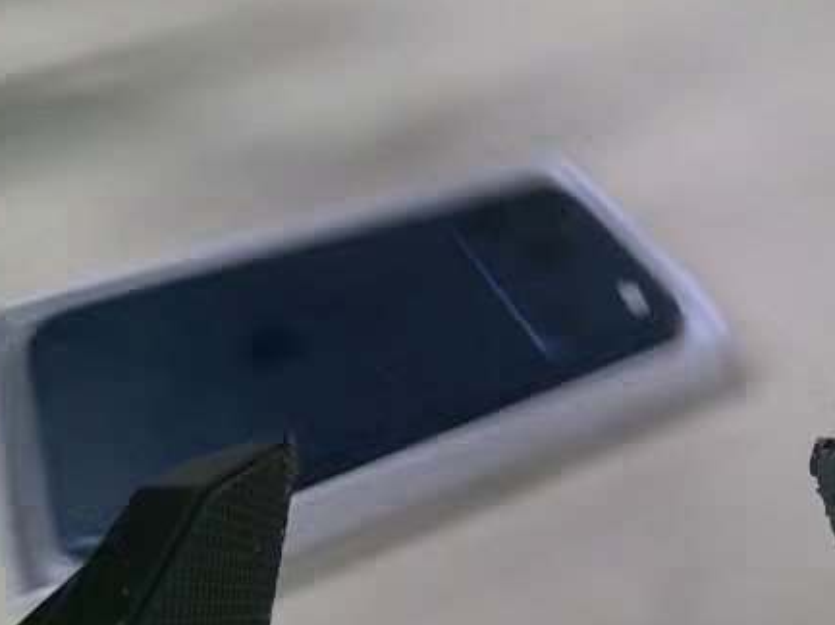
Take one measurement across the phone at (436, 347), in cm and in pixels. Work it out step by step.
True span ≈ 17.8 cm
Edges: (7, 472), (685, 276)
Apparent span = √((685 − 7)² + (472 − 276)²) = 706 px
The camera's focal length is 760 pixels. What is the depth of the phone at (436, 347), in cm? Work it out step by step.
Depth = focal length × true span ÷ apparent span = 760 × 17.8 ÷ 706 = 19.2 cm
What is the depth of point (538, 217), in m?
0.231
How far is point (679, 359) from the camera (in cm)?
19.5
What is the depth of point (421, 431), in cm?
18.2
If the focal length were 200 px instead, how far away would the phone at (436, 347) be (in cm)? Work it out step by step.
Depth = focal length × true span ÷ apparent span = 200 × 17.8 ÷ 706 = 5.0 cm
